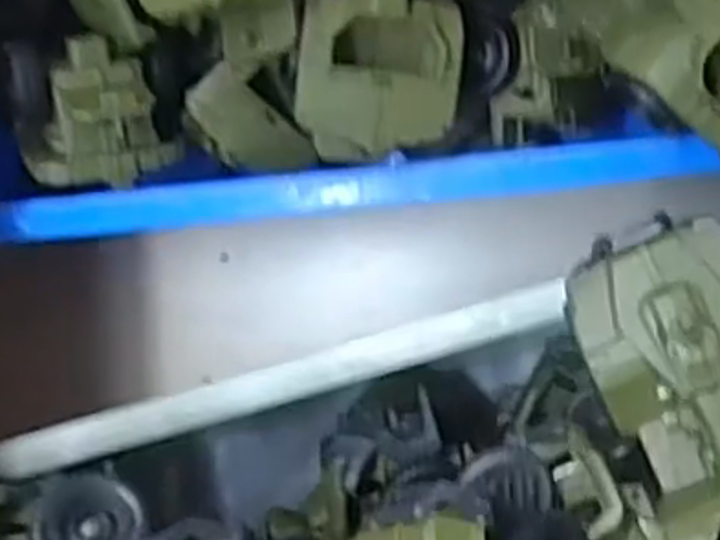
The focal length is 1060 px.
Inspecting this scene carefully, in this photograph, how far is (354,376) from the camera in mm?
507

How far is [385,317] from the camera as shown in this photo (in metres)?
0.695

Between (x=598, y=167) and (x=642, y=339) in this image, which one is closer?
(x=642, y=339)

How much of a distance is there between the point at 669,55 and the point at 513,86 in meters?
0.118

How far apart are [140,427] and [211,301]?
0.600ft

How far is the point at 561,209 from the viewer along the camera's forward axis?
665mm

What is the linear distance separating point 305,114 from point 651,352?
0.631ft

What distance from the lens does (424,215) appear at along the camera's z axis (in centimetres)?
68.0

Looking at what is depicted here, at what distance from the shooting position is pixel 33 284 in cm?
72.8

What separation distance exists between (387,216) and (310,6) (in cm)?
22.1

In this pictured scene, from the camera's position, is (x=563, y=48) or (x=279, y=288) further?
(x=279, y=288)

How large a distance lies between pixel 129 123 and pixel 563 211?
27.2 centimetres

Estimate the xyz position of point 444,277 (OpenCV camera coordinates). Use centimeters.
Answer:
(5.5, 0.5, 68.7)

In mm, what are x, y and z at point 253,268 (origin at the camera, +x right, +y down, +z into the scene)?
(-68, -2, 697)

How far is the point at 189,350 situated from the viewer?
70.5cm

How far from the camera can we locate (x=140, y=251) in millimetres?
718

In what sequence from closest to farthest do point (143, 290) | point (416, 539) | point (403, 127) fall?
point (416, 539), point (403, 127), point (143, 290)

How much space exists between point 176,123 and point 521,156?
7.36 inches

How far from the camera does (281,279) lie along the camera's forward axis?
0.696 meters

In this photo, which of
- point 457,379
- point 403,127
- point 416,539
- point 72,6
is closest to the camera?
point 416,539

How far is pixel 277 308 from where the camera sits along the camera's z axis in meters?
0.698

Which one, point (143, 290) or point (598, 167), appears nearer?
point (598, 167)

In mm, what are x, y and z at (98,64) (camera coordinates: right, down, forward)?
(-136, -107, 564)
